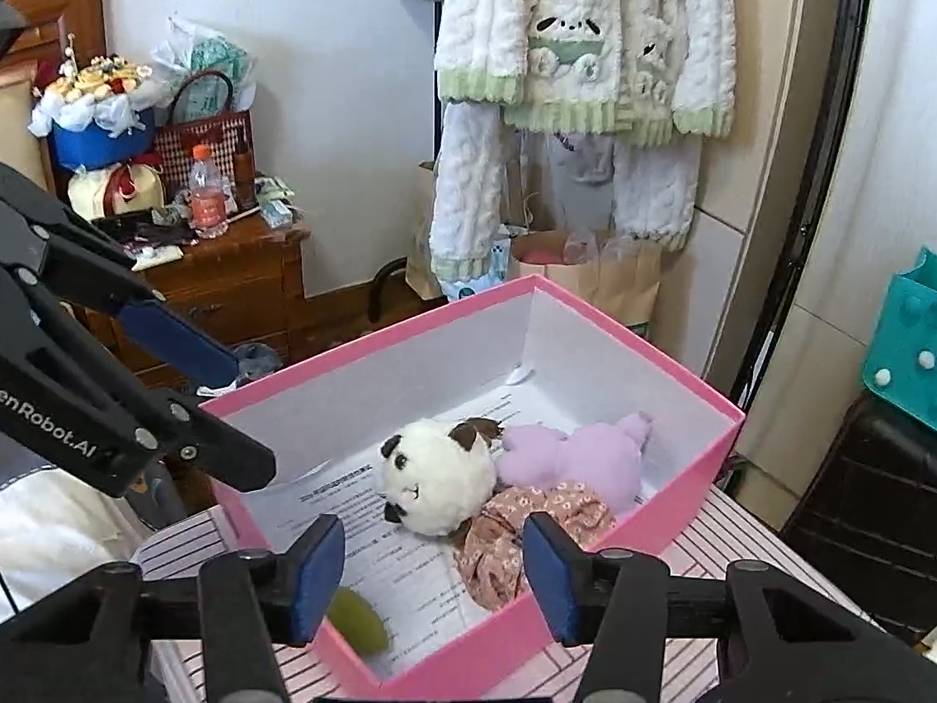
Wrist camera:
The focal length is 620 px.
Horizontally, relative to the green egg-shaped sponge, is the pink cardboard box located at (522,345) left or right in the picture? Right.
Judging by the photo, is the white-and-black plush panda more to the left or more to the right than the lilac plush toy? Left.
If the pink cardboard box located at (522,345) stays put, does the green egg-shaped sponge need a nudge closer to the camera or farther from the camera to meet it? Farther.
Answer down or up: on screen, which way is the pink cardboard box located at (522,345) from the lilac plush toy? Up.
